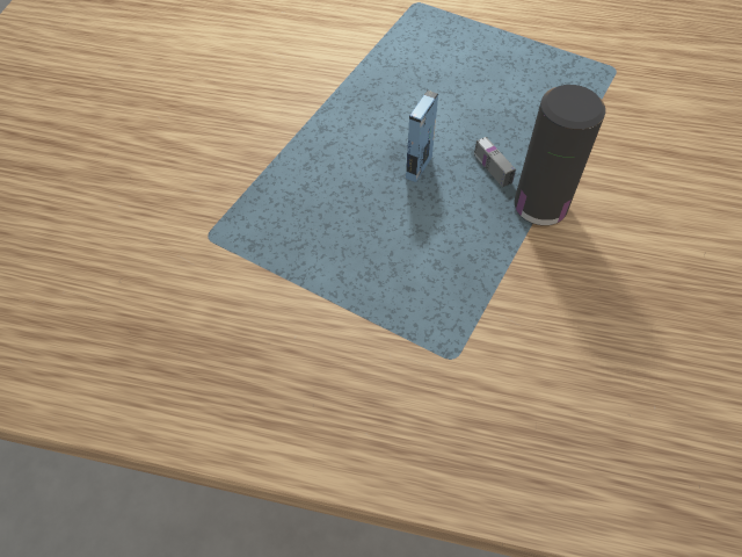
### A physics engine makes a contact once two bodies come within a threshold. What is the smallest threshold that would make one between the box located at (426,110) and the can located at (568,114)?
about 10 centimeters

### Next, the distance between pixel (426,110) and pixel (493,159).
about 10 centimeters

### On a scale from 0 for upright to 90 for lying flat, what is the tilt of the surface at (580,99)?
about 90 deg

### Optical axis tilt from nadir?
about 34 deg

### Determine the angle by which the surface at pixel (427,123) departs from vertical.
about 0 deg

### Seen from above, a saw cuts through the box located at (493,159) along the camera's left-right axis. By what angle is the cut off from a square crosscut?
about 28 deg

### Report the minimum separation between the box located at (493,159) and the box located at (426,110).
about 4 centimeters

